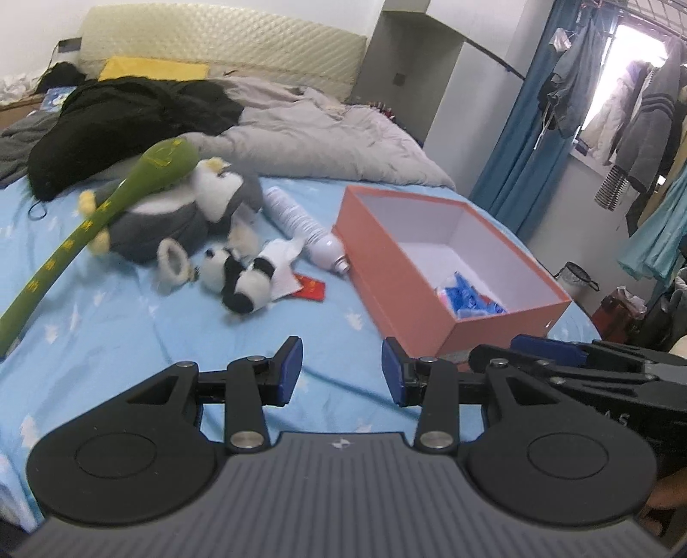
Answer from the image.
The segment joining the white plastic bottle at column 305, row 231 and the small panda plush at column 241, row 281 has a length of 7 inches.
The open orange box at column 451, row 262 appears at a camera distance of 27 inches.
Between the grey duvet at column 326, row 133 and the red packet at column 309, row 289, the nearer to the camera turns out to be the red packet.
The image puts the long green plush at column 86, row 227 at a depth of 12 inches.
From the viewpoint of this photo, the white plastic bottle at column 305, row 231 is 21 inches away.
The image puts the small panda plush at column 241, row 281 at a depth of 16 inches.
